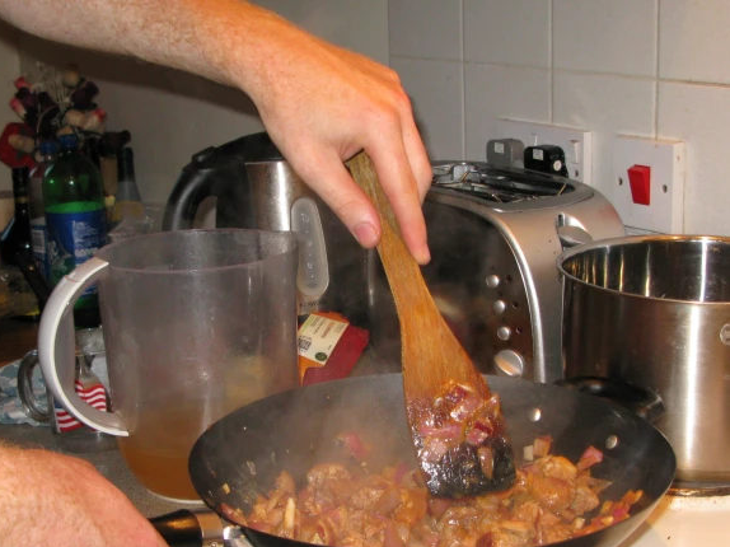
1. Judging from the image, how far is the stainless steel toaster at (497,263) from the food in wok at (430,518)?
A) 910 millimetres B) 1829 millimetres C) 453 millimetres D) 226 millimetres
D
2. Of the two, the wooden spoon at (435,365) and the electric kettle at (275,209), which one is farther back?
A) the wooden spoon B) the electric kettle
B
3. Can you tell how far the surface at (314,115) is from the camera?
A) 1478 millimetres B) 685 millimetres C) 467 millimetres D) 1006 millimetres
D
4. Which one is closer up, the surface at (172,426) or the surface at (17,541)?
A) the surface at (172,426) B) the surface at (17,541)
B
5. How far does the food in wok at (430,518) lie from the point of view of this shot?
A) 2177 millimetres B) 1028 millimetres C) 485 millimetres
B
